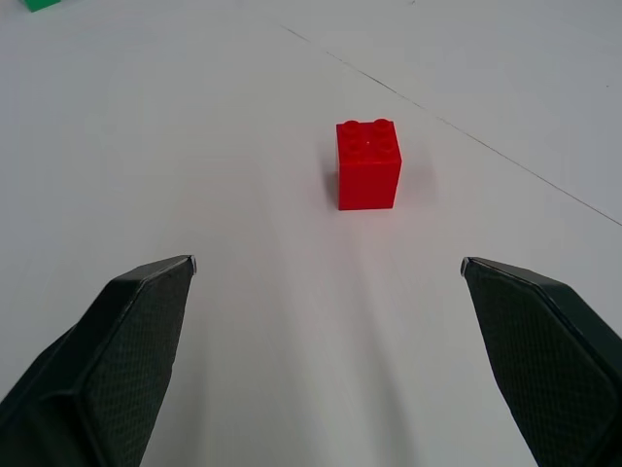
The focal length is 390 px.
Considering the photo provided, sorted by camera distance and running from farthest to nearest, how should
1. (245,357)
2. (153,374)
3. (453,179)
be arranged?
(453,179)
(245,357)
(153,374)

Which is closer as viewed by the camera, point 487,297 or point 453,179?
point 487,297

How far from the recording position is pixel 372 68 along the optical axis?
0.968ft

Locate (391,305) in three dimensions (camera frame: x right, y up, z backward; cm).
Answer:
(4.0, -3.4, -18.0)

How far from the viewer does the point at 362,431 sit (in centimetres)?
15.0

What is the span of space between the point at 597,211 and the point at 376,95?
0.155 m

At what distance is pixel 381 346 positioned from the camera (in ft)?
0.555

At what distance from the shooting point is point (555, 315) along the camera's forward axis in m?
0.066

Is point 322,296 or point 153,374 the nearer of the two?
point 153,374

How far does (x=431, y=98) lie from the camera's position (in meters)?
0.268

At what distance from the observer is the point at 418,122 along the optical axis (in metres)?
0.254

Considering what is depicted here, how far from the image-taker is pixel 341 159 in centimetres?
19.2

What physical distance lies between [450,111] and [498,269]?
0.670 feet

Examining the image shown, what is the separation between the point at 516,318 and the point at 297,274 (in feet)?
0.419

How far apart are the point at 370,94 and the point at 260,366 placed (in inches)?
7.99

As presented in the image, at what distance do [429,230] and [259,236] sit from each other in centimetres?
9.2

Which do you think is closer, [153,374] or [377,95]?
[153,374]

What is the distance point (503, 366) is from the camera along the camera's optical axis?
0.081 m

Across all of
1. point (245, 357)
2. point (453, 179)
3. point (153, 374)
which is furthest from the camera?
point (453, 179)

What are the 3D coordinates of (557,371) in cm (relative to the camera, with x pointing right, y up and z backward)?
(4.3, -2.4, -6.5)

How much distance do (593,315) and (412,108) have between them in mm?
223

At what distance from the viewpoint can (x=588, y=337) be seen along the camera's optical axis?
6.0 cm

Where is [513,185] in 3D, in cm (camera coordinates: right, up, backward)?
(12.0, 2.8, -21.9)
